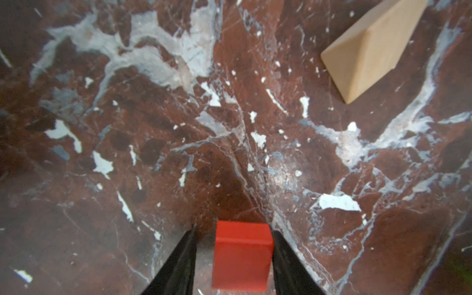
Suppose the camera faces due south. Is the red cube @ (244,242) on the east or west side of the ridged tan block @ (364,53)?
east

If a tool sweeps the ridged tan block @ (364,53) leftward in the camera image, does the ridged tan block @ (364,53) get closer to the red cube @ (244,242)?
yes

